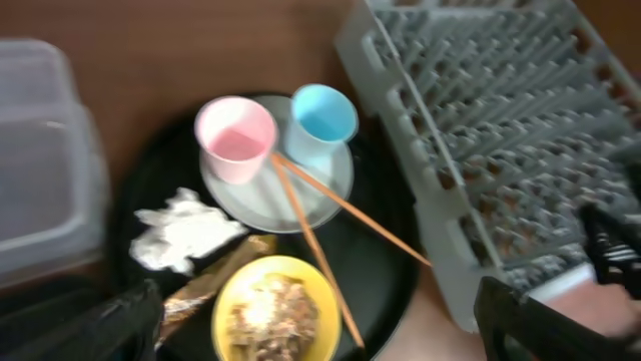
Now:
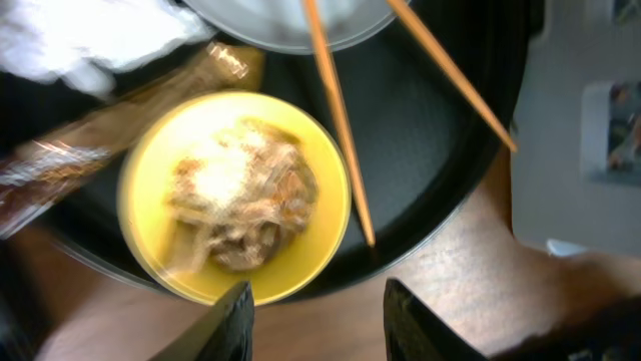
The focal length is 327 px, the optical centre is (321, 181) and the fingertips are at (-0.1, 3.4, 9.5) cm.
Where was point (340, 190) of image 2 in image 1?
[332, 308]
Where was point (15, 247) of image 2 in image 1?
out of view
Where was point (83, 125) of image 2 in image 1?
[187, 288]
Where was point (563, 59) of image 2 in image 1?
[432, 211]
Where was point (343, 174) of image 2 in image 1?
[332, 297]
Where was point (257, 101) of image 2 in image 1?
[279, 260]
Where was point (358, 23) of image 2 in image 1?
[323, 213]
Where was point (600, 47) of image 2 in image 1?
[444, 202]
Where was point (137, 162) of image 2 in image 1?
[218, 305]
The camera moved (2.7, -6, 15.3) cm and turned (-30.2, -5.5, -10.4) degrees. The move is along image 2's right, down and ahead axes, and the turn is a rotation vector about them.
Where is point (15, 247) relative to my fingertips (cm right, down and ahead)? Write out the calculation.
In image 1: out of view, so can't triangulate
Depth by eye ≈ 19.9 cm
Right of the camera ≈ -18.9 cm
Down from the camera ≈ 4.1 cm
From the fingertips = (right, down, depth) − fingertips = (-18.9, 4.1, 19.9) − (-0.1, 3.4, 9.5) = (-18.8, 0.7, 10.4) cm
Between the fingers? no
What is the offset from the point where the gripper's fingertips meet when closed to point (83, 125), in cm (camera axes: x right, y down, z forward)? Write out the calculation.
In image 1: (187, 288)
Lens distortion: small
With the camera's turn undone = (187, 288) rotated by (30.2, 5.5, 10.4) degrees = (223, 89)
Shift in x = 223 − 83 = 140 px
Pixels from centre = 223 − 321 = -98 px
Depth = (focal length × move right − pixels from centre × move ahead) ÷ shift = (327 × 2.7 − (-98) × 15.3) ÷ 140 = (882.9 − (-1499.4)) ÷ 140 = 2382.3 ÷ 140 = 17.0 cm
Right of the camera ≈ -12.6 cm
Down from the camera ≈ -2.9 cm
From the fingertips = (right, down, depth) − fingertips = (-12.6, -2.9, 17.0) − (-0.1, 3.4, 9.5) = (-12.5, -6.3, 7.5) cm
Between the fingers? no
